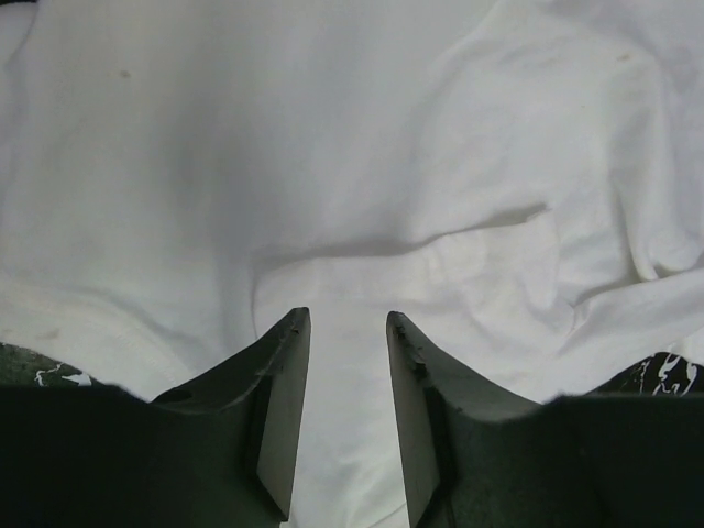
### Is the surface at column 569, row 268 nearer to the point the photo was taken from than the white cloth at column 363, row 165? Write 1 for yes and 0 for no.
0

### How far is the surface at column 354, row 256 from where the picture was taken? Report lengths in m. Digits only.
0.202

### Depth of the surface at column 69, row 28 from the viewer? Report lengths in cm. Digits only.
13.3

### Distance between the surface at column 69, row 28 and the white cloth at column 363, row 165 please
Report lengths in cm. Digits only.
11.2

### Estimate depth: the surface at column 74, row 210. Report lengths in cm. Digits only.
15.0

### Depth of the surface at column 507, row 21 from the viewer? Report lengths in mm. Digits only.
191

